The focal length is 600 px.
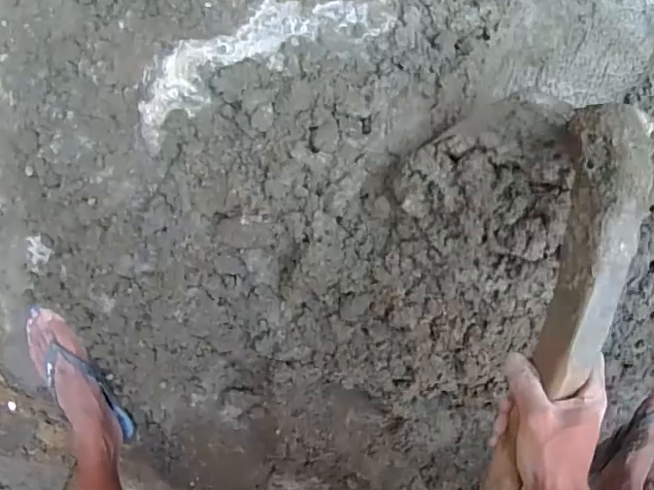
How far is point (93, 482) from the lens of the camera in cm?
71.0

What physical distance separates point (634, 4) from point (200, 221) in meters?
0.622

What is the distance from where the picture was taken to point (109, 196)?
683 millimetres

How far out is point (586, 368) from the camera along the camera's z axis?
1.431 feet

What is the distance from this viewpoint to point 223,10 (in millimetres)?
613

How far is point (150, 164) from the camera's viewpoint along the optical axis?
68.7 centimetres

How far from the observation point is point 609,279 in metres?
0.427

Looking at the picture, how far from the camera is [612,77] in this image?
0.694m

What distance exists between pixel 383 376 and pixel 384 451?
0.642 feet

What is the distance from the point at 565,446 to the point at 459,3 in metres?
0.502

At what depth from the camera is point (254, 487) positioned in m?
0.919

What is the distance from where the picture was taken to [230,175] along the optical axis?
2.210 feet

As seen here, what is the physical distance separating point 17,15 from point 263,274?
47.3 centimetres

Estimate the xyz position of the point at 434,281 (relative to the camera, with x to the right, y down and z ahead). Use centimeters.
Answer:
(12.3, 4.2, 67.7)

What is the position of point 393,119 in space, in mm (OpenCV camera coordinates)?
(72, -139, 647)

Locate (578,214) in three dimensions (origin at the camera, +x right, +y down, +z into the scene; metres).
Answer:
(0.205, -0.026, 0.458)

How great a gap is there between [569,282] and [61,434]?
773 millimetres
